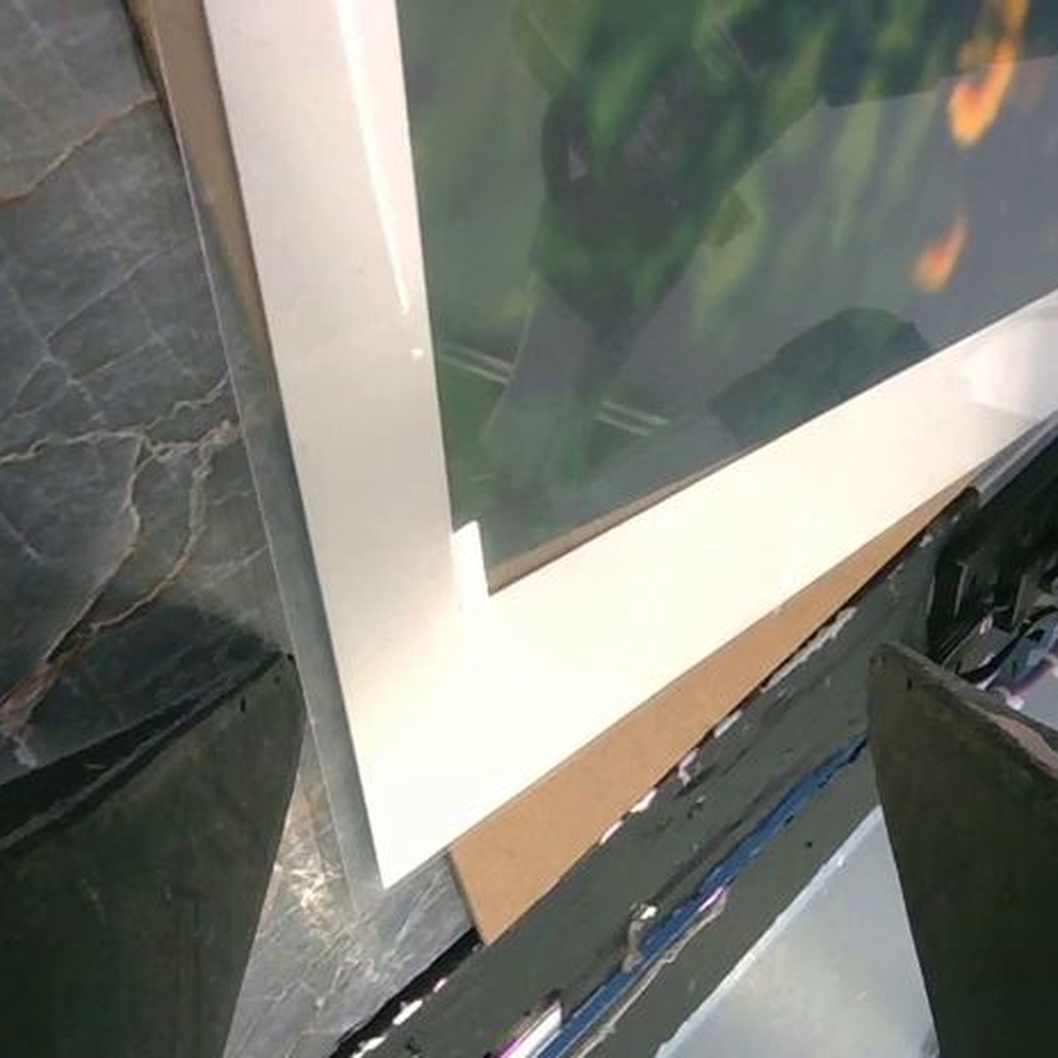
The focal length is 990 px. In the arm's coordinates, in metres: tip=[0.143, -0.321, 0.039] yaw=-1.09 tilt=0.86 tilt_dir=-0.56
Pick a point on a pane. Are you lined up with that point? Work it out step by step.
Pane: at (758, 188)
Where the gripper would land if it went straight down: (446, 598)
Error right in the image ≈ 0.078 m
Error up in the image ≈ 0.059 m
Image right, in the arm's axes = (cos(yaw), sin(yaw)) = (cos(-1.09), sin(-1.09)) = (0.462, -0.887)
Image up, in the arm's axes = (-sin(yaw), cos(yaw)) = (0.887, 0.462)
Move = error right × image right + error up × image up = 0.078 × (0.462, -0.887) + 0.059 × (0.887, 0.462) = (0.088, -0.042) m
Target = tip + move = (0.143, -0.321) + (0.088, -0.042) = (0.231, -0.363) m
Distance to move = √(0.088² + (-0.042)²) = 0.098 m
Lined up (within 0.02 m)? 0.098 ≥ 0.02, so no
